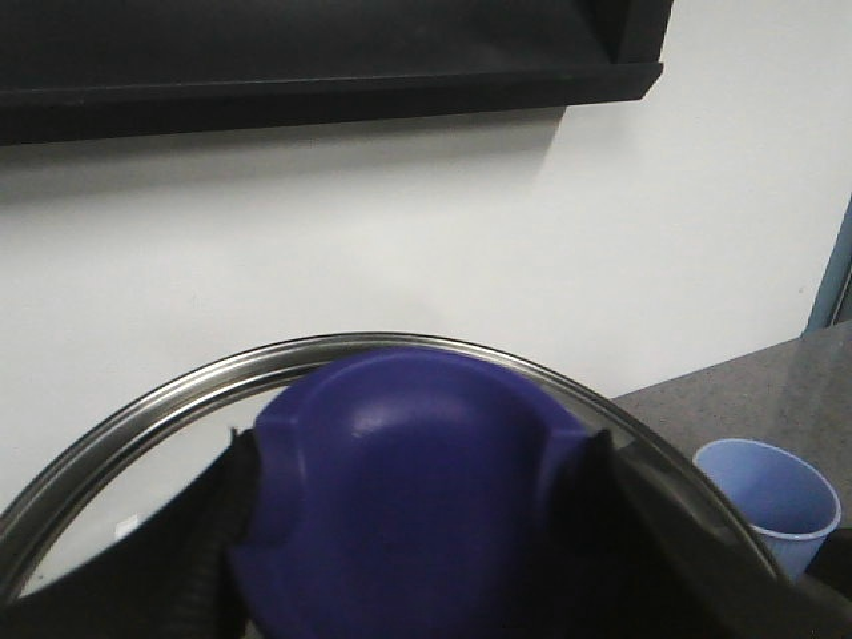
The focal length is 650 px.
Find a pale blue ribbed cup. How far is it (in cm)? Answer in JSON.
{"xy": [788, 502], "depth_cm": 41.8}
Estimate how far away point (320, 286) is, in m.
0.429
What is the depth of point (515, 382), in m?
0.118
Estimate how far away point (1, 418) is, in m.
0.364
